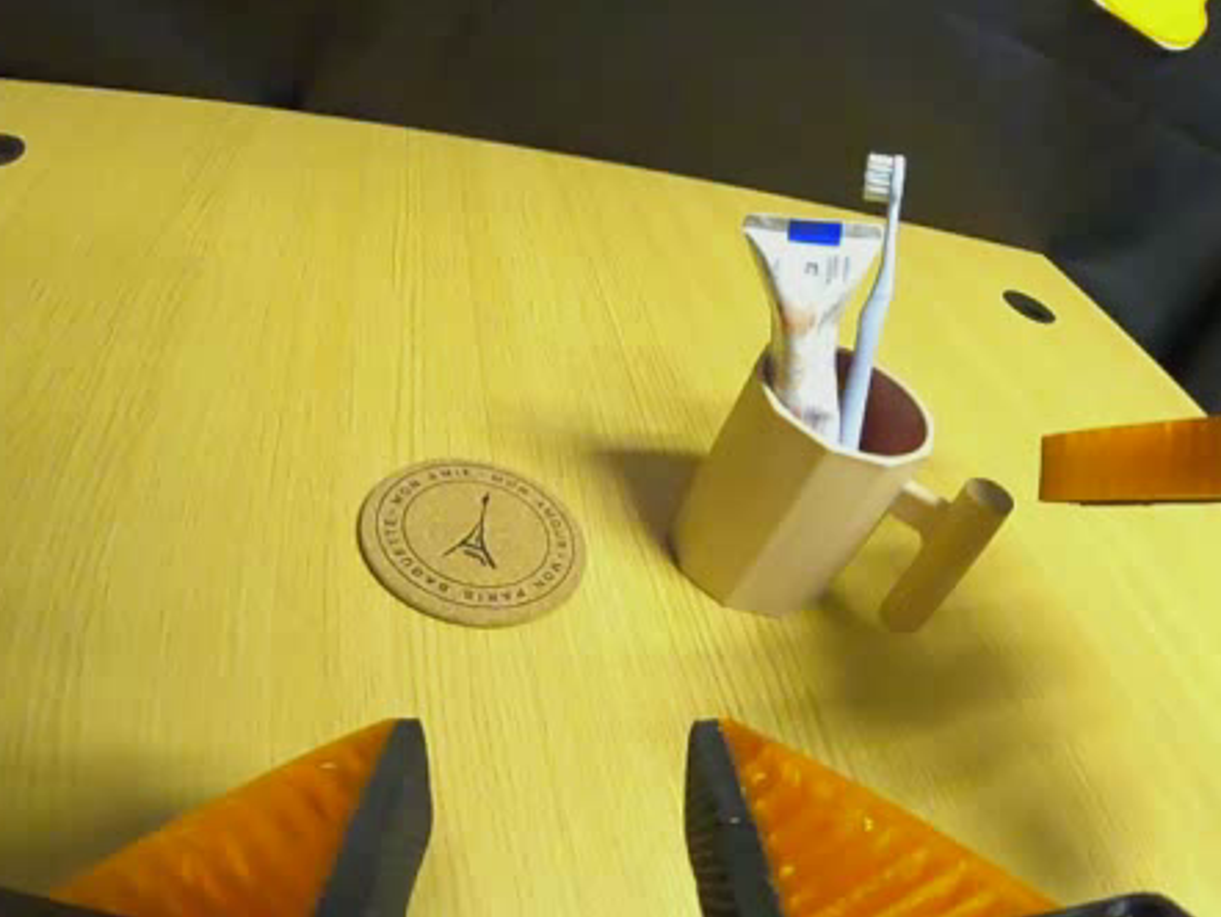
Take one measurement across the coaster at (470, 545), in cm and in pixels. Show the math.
True span ≈ 9.0 cm
Edges: (357, 544), (584, 544)
Span in the image = 584 - 357 = 227 px
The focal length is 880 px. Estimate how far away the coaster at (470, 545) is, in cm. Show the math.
Distance from the camera = focal length * true span / span in the image = 880 * 9.0 / 227 = 34.9 cm
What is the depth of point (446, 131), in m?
0.636
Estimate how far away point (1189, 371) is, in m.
0.872
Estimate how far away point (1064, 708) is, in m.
0.324
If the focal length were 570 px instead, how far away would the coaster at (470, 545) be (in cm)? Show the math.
Distance from the camera = focal length * true span / span in the image = 570 * 9.0 / 227 = 22.6 cm
